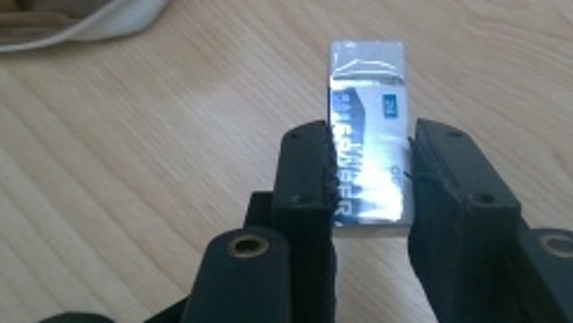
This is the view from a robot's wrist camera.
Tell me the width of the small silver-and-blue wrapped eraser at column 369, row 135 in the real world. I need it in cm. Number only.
1.4
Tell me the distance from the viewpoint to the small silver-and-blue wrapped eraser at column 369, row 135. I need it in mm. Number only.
92
